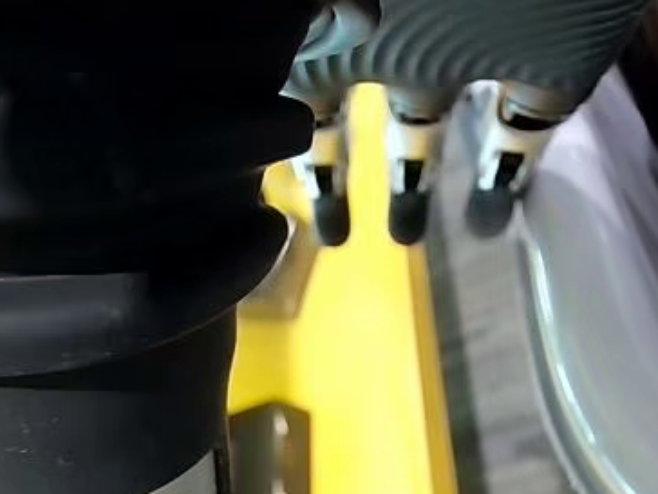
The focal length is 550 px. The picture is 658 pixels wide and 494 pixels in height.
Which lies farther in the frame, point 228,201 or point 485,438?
point 485,438

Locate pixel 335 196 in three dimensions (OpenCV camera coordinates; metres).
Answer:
(0.002, -0.014, 0.154)

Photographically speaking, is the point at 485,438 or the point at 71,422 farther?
the point at 485,438

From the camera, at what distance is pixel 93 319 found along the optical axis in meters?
0.05

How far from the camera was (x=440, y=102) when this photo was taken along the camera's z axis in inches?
4.64

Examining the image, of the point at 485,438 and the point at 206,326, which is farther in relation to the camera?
the point at 485,438

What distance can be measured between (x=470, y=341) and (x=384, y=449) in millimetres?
237

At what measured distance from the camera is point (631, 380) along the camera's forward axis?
0.356 ft

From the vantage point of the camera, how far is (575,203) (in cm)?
12.8

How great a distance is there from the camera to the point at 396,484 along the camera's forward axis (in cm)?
39.2

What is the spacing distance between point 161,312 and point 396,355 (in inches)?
16.45

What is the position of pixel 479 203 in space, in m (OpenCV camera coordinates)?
(0.038, -0.010, 0.136)

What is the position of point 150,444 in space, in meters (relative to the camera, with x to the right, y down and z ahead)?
(-0.019, 0.021, 0.056)

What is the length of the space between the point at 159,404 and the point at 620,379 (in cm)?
9.4

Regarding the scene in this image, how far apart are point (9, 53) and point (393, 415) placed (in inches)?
16.30

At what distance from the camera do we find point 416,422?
1.423 feet

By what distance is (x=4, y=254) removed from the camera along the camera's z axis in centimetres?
4.8

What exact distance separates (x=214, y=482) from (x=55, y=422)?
0.89 inches

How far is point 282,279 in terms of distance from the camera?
0.58 metres

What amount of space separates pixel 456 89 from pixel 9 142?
0.09 m

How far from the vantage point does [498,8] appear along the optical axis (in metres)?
0.08
